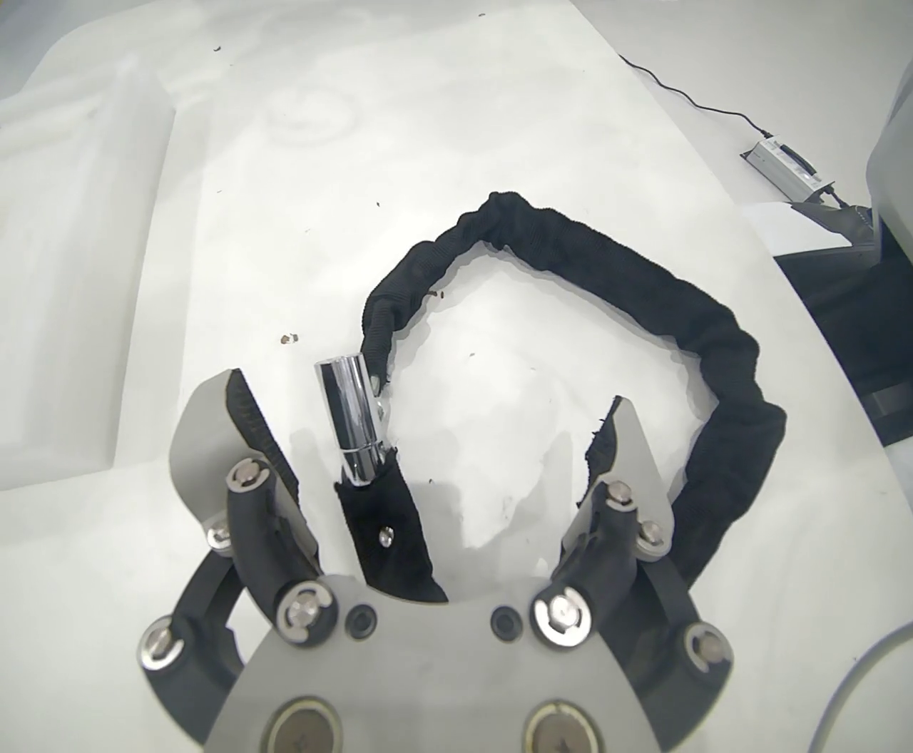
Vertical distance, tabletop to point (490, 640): 9.0 cm
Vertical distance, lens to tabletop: 15.8 cm
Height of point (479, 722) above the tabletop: 9.6 cm
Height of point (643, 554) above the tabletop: 7.3 cm
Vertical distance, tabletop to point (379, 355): 1.7 cm
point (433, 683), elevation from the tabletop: 9.4 cm
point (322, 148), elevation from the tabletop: 0.0 cm
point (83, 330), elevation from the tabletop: 2.5 cm
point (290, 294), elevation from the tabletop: 0.0 cm
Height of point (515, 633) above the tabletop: 8.9 cm
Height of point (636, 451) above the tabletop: 6.1 cm
